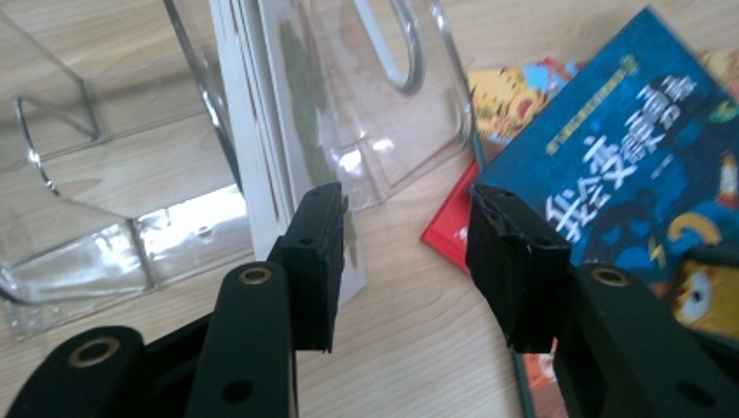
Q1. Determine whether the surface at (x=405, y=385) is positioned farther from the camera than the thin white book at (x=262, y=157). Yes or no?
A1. yes

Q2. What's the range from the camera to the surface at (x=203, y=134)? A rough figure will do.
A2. about 25 cm

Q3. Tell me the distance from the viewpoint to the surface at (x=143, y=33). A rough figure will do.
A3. about 25 cm

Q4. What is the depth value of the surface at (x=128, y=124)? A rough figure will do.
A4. about 24 cm

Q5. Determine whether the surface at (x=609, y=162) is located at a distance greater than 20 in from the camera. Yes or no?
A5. no

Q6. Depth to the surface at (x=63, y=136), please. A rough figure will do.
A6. about 24 cm

